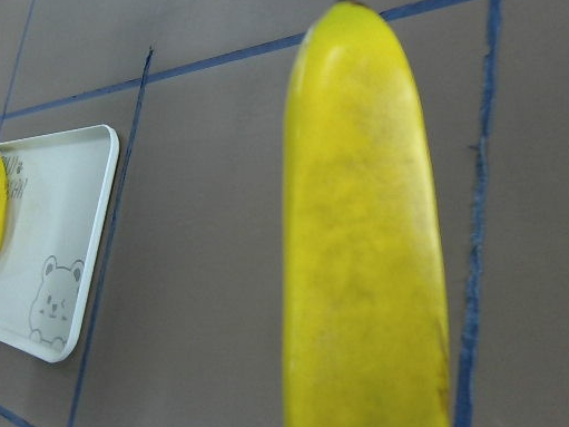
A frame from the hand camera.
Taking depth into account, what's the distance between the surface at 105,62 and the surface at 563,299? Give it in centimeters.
59.7 cm
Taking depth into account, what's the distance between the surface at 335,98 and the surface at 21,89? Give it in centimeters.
85.5 cm
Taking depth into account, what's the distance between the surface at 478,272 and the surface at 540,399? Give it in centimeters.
7.3 cm
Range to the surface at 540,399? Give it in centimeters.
26.3 cm
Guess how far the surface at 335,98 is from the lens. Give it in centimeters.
11.4 cm
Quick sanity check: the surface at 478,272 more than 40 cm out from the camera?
No
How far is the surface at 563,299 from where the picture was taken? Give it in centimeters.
26.5 cm
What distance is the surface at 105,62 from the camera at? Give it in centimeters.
66.4 cm
